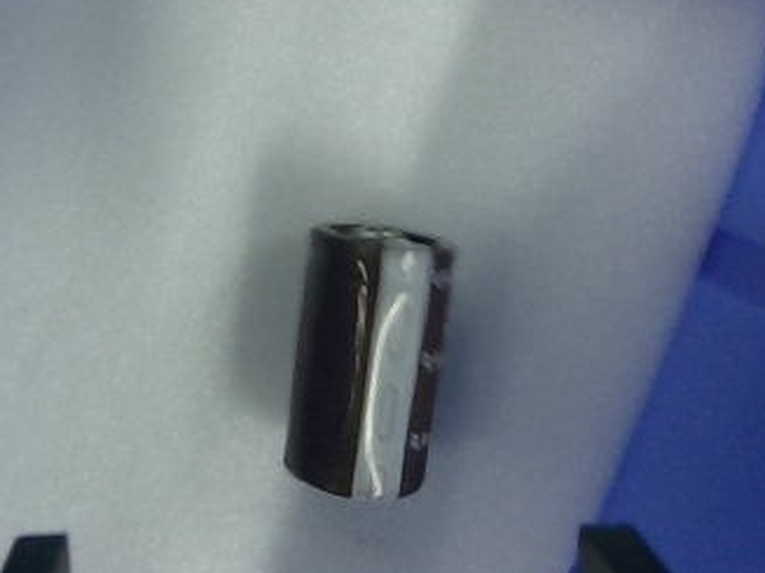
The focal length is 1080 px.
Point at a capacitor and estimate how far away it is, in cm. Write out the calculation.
Pixel: (377, 279)
Edges: (351, 494), (385, 227)
Span in the image = √((385 - 351)² + (494 - 227)²) = 269 px
Real span ≈ 6.0 cm
Depth = focal length × real span / span in the image = 1080 × 6.0 / 269 = 24.1 cm
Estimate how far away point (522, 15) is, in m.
0.256
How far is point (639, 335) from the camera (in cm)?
27.0
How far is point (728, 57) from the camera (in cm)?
26.1
